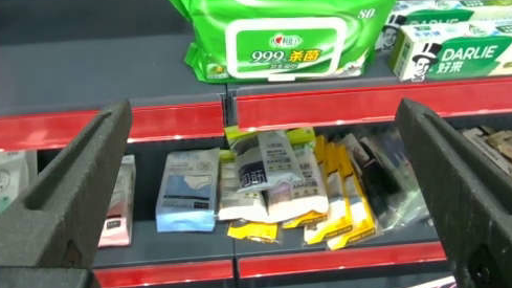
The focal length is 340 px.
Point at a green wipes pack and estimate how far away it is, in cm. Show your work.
Location: (289, 26)
Opposite edges: (193, 29), (382, 24)
Apparent span = sqrt((382 - 193)^2 + (29 - 24)^2) = 189 px
Actual span: about 15.4 cm
Depth = focal length * actual span / apparent span = 340 * 15.4 / 189 = 27.7 cm
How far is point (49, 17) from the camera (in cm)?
48.8
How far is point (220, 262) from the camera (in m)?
0.651
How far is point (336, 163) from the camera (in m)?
0.737
